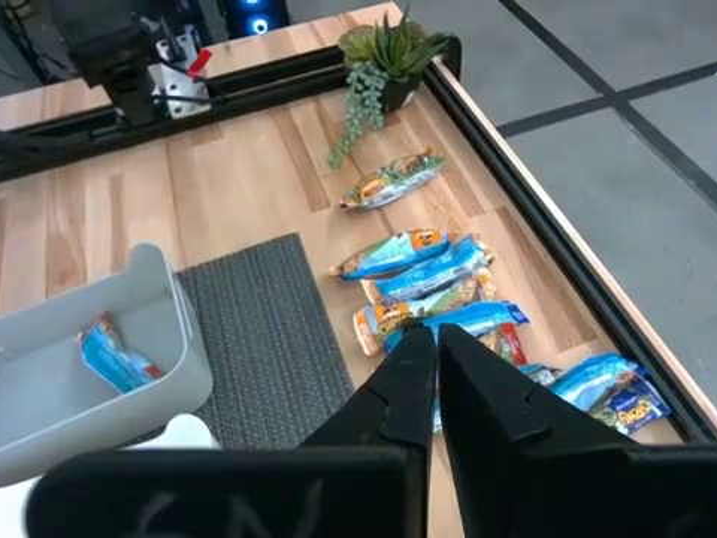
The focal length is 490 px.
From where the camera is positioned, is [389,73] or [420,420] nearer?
[420,420]

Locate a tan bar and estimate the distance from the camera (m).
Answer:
[392, 178], 0.533 m

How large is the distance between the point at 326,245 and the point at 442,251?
0.402ft

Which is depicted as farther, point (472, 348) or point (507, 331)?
point (507, 331)

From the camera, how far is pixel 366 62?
574mm

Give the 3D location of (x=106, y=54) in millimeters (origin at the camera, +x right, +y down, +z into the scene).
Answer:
(-268, -230, 540)

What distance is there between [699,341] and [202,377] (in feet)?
4.448

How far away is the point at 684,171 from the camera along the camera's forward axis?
1594 mm

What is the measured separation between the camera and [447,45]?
1.946 ft

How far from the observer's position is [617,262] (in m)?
1.419

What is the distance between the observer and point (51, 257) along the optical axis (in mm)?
545

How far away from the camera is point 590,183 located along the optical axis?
63.22 inches

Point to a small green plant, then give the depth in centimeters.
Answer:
(386, 54), 56.2 centimeters

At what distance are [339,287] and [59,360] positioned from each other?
0.264m

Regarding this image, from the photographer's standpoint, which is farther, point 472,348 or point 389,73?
point 389,73

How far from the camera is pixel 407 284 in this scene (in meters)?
0.451

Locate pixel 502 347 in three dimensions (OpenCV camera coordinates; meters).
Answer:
(0.123, 0.067, 0.406)

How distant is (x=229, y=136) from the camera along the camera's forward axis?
2.069 feet

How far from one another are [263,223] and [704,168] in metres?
1.706
